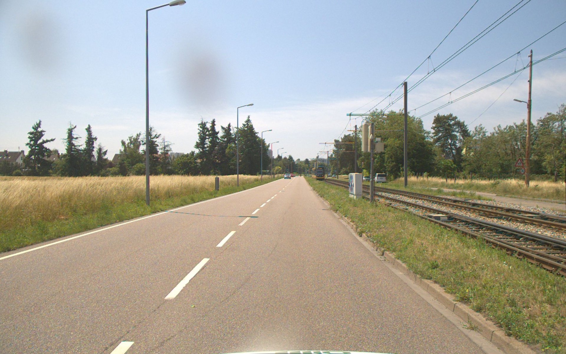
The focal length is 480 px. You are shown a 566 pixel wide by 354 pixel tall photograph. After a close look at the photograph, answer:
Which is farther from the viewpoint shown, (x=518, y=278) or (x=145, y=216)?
(x=145, y=216)

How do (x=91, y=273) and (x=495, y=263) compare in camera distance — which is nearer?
(x=495, y=263)

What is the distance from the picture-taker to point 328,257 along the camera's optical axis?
30.2 feet

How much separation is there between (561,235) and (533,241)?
1.34 metres

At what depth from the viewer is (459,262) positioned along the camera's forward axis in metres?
7.20

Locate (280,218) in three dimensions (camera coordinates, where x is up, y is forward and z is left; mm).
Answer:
(-1545, 17287, 272)

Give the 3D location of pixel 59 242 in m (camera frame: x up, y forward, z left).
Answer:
(-1.46, 10.68, 5.13)

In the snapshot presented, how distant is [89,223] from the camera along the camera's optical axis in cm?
1331

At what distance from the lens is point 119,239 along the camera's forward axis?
36.9 feet

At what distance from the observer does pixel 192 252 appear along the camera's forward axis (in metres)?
9.37

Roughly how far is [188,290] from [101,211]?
12.7 m

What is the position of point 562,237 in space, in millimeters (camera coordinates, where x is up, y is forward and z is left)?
(-1565, 12391, -7152)

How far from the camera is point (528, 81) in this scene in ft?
133

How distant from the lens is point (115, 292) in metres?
6.22

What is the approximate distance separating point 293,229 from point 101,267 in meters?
6.74

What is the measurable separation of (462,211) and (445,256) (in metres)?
14.0

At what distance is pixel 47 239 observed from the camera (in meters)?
10.8

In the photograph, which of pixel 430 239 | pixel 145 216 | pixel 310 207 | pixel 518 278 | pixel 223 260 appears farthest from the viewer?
pixel 310 207

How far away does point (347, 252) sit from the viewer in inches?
385

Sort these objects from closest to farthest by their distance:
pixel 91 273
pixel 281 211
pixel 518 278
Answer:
1. pixel 518 278
2. pixel 91 273
3. pixel 281 211

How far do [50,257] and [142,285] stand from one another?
10.5 feet

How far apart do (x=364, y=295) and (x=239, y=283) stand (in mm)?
1805
